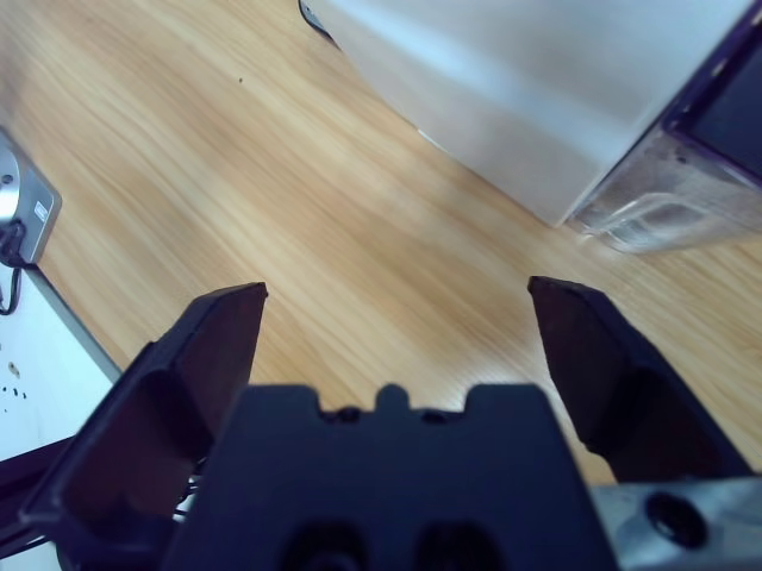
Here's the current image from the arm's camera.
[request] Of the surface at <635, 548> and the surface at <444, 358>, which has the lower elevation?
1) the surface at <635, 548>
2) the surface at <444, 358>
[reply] 2)
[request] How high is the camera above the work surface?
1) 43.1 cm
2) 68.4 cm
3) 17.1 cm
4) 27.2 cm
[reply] 4)
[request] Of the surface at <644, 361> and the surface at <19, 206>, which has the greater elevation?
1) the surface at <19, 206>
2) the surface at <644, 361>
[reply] 2)
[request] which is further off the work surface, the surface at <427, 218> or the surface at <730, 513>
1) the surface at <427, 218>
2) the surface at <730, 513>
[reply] 2)
